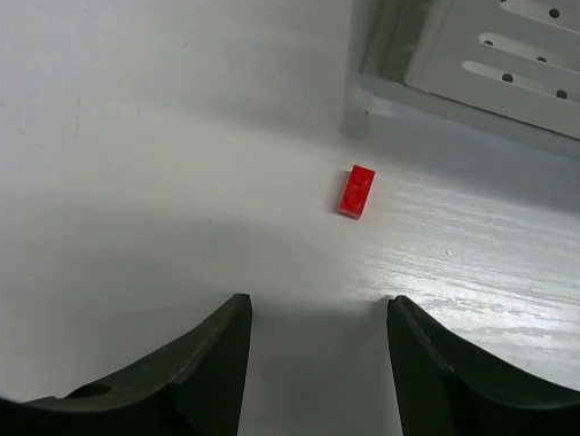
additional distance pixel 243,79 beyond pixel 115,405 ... 4.1 in
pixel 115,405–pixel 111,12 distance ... 6.2 in
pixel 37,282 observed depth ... 6.3 in
